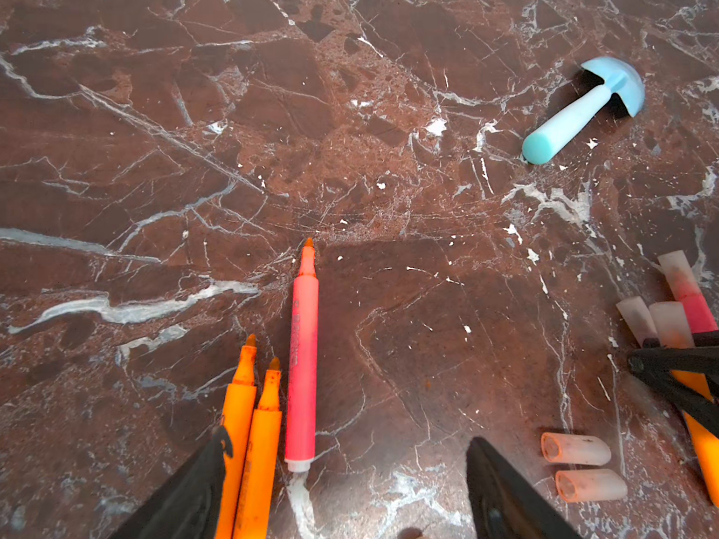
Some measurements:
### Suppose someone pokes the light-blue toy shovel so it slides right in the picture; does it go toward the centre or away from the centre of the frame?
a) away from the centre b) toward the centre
a) away from the centre

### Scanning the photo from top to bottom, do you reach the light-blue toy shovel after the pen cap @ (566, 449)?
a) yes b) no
b) no

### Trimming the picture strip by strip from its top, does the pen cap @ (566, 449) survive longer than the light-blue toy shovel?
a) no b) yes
b) yes

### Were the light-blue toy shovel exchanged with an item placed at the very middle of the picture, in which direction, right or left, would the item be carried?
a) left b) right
b) right

